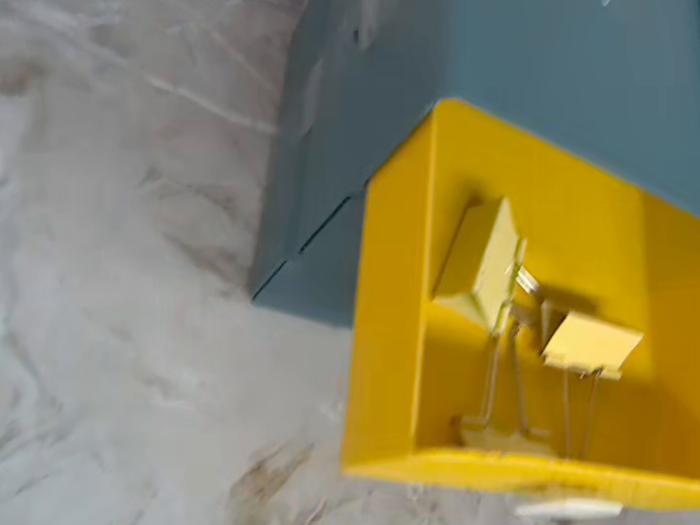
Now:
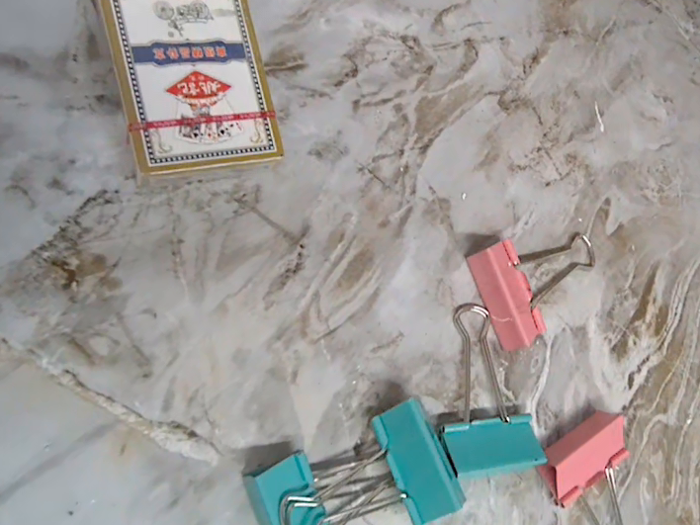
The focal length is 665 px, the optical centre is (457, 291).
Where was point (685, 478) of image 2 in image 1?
out of view
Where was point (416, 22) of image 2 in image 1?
out of view
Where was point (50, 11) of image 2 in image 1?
out of view
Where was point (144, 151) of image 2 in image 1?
out of view
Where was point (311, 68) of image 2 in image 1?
out of view
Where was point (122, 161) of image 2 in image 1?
out of view
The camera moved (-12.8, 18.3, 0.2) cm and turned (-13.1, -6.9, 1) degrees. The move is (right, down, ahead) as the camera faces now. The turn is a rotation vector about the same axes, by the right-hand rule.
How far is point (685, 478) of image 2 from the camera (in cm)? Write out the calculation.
In image 1: out of view, so can't triangulate
Estimated depth ~ 39.2 cm
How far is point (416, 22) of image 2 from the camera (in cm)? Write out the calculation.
In image 1: out of view, so can't triangulate
Estimated depth ~ 35.1 cm
